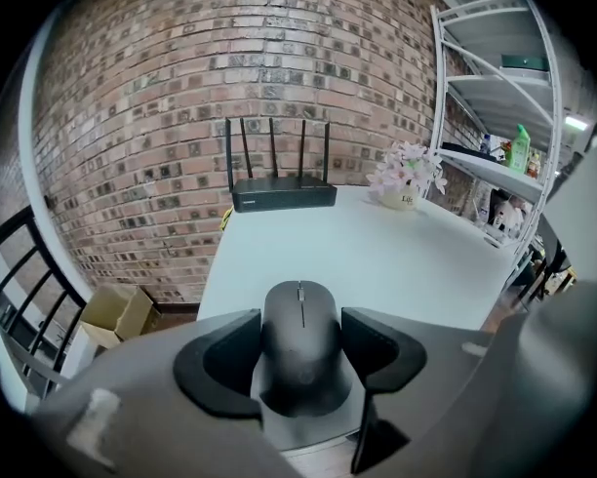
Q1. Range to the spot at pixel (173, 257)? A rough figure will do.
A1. 23 inches

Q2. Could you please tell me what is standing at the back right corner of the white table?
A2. A pot of pale pink flowers

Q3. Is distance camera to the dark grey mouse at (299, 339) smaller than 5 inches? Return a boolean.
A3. true

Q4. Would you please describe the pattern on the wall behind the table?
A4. It has rows of reddish-brown bricks with lighter mortar lines and scattered darker patches.

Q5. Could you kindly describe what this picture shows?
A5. A gripper holds a dark computer mouse over a white table with a black router and a flower pot on it, beside a brick wall and a white shelving unit.

